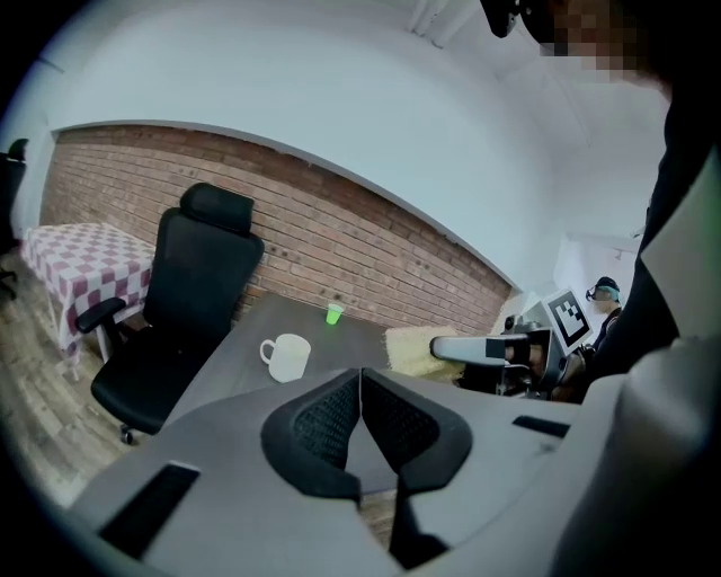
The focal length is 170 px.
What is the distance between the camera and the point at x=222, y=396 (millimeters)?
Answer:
256 mm.
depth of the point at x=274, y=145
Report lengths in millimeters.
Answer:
629 mm.
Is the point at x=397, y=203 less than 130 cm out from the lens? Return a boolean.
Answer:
True
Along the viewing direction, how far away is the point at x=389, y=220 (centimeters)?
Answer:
95.0 cm.
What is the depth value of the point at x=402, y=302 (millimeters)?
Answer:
1120 mm.
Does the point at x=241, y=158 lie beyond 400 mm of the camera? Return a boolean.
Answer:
True
